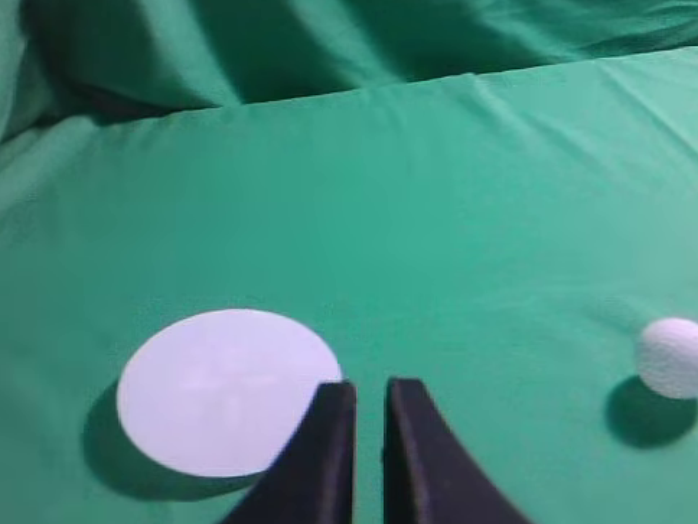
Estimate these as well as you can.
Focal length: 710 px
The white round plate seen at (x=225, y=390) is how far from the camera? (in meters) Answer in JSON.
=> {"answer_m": 0.381}
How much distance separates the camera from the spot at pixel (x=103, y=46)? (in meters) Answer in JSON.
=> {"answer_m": 0.662}
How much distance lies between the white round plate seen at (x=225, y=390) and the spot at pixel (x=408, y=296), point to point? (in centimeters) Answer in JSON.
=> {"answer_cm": 12.9}
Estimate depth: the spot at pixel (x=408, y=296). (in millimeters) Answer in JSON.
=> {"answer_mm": 442}
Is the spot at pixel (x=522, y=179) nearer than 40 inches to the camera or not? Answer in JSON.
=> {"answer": true}
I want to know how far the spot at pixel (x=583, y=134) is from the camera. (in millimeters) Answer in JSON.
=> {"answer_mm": 597}
